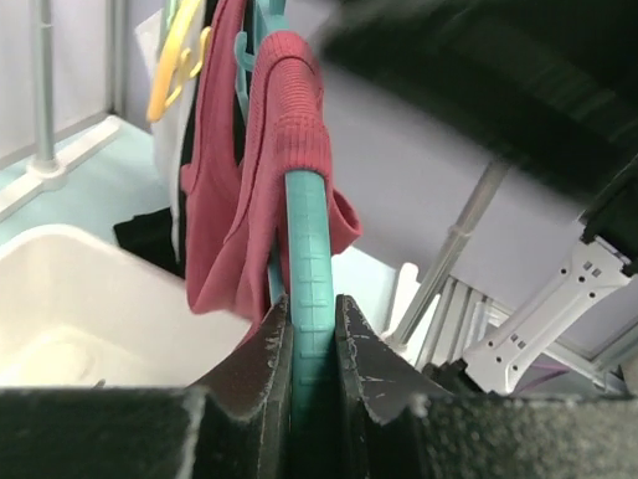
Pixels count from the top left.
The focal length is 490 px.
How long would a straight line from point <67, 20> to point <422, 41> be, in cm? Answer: 85.2 cm
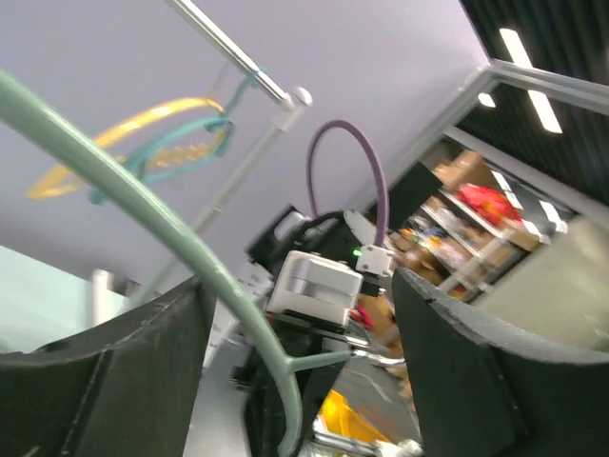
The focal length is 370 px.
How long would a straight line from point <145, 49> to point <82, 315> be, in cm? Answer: 49.7 cm
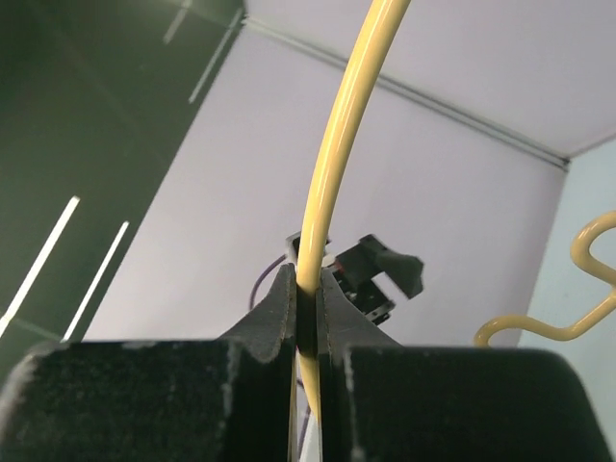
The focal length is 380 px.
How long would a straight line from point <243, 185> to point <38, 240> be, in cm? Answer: 53.1 cm
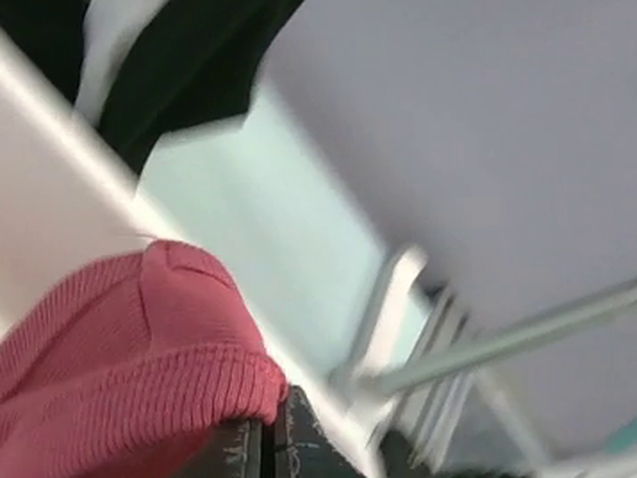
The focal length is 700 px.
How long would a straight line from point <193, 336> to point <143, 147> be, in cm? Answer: 34.2 cm
